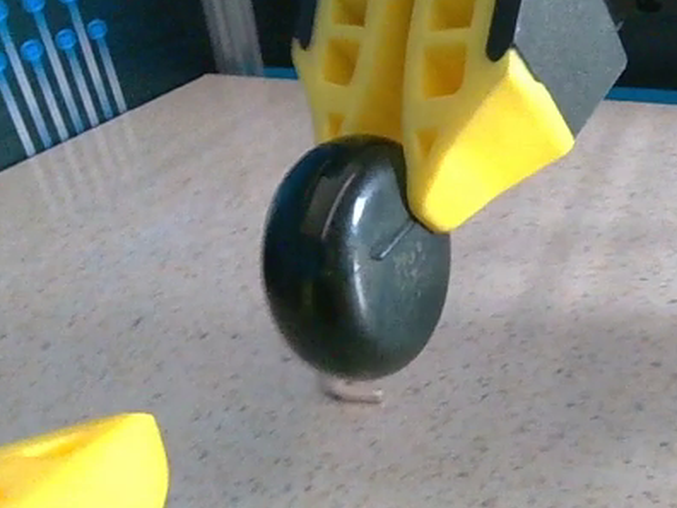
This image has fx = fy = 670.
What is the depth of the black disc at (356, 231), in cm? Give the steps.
Physical size ≈ 4.6 cm
Endpoints: (356, 137), (356, 378)
Apparent size = 378 - 137 = 241 px
Depth = focal length · physical size / apparent size = 670 · 4.6 / 241 = 12.8 cm
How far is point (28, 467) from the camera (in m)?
0.07
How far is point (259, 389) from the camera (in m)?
0.31
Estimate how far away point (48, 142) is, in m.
0.61
